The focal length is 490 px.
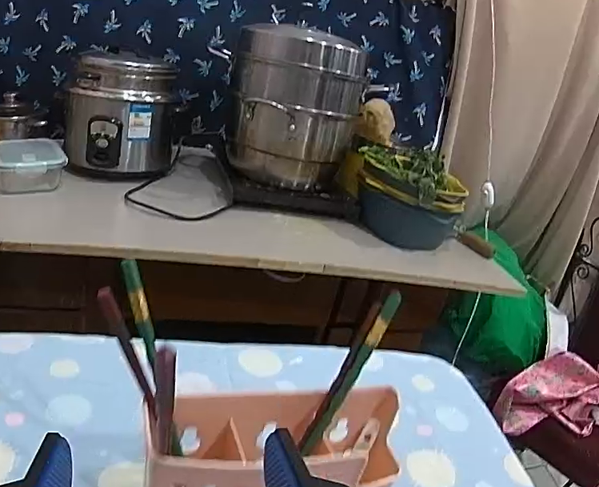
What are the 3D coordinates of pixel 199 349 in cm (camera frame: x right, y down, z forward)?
(-12.0, 12.9, 58.1)

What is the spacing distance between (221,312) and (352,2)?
0.897 m

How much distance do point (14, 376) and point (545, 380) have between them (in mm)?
1171

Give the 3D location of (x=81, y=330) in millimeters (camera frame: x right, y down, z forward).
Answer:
(-423, 167, 885)

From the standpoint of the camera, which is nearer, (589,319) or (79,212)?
(79,212)

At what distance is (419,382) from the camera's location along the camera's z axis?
2.073 ft

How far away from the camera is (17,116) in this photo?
973 millimetres

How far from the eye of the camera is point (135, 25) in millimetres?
1099

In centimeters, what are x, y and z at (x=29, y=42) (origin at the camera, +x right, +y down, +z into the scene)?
(-64.0, -54.1, 104.4)

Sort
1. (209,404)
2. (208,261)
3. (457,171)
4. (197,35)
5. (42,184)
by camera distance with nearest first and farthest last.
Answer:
(209,404), (208,261), (42,184), (197,35), (457,171)

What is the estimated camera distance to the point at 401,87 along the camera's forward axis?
1285 mm

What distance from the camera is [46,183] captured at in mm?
853

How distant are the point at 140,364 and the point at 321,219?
0.779 meters

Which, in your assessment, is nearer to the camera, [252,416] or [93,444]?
[252,416]

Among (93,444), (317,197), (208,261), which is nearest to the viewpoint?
(93,444)

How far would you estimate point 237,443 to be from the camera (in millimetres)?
316

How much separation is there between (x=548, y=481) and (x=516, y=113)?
1.262 m

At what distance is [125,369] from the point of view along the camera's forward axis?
518 millimetres

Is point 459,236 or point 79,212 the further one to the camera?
point 459,236

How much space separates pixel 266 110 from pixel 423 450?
26.49 inches

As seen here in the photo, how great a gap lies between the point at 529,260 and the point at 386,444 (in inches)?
54.19

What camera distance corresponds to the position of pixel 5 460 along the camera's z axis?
354 millimetres

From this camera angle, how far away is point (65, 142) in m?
0.955
